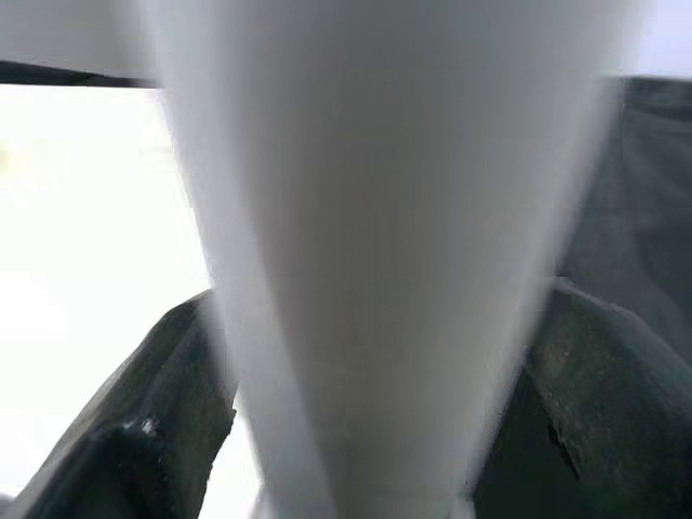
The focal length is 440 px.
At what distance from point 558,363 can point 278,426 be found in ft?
0.156

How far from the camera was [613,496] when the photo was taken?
6.4 cm

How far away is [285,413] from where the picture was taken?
0.065 metres

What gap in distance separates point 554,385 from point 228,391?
2.19 inches

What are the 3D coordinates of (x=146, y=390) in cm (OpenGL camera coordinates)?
(-2.8, -1.9, -6.0)

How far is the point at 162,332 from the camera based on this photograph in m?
0.071

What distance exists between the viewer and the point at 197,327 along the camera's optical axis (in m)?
0.071

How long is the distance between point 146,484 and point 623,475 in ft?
0.218

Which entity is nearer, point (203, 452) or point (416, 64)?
point (416, 64)

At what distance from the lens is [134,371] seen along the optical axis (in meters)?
0.064

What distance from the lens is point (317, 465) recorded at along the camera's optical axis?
65 millimetres

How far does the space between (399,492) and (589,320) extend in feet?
0.129

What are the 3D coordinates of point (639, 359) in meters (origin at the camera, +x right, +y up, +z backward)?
(0.041, -0.015, -0.061)

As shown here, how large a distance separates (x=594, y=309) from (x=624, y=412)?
0.015 metres

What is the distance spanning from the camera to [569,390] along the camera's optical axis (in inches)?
2.85

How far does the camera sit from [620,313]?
0.221 feet

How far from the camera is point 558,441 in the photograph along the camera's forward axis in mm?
90

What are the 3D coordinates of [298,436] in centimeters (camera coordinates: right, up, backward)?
(-0.7, -2.7, -6.5)

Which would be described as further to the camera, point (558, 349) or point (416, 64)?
point (558, 349)
